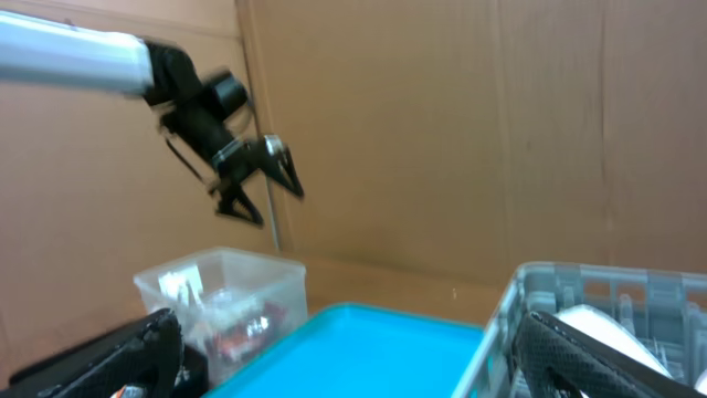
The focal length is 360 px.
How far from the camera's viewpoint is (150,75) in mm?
425

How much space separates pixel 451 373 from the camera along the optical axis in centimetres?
44.5

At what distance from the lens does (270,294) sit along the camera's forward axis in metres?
0.556

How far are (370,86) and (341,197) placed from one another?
275 mm

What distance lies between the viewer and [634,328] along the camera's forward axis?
42.3 cm

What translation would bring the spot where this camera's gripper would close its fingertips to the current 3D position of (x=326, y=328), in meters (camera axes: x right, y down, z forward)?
(-0.040, 0.185, 0.504)

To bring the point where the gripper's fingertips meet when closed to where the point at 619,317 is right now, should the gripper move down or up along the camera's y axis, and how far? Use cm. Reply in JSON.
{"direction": "down", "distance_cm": 11.1}

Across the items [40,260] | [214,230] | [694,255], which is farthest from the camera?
[214,230]

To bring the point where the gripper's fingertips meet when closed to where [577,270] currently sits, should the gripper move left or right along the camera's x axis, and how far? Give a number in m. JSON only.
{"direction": "right", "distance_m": 0.288}

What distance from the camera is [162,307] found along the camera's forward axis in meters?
0.639

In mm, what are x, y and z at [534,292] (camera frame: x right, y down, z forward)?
(242, 125, 469)

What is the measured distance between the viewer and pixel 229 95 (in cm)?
53.1

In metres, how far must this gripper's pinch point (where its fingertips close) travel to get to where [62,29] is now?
0.442

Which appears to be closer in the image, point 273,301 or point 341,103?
point 273,301

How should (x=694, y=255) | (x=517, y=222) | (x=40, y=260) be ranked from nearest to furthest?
(x=694, y=255) < (x=517, y=222) < (x=40, y=260)

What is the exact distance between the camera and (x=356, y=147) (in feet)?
2.702

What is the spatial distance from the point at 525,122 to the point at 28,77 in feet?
2.083

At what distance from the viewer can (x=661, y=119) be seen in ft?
1.533

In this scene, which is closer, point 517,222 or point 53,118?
point 517,222

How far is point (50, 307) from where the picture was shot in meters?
0.761

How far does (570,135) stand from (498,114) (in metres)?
0.113

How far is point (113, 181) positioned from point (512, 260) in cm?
90.0

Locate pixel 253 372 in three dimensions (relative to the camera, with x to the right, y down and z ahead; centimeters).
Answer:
(-13.5, 24.3, 49.6)

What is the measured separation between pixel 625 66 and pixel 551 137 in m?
0.126

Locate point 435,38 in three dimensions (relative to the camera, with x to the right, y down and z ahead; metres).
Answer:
(0.154, -0.286, 0.643)

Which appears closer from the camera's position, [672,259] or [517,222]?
[672,259]

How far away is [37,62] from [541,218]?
68.4 centimetres
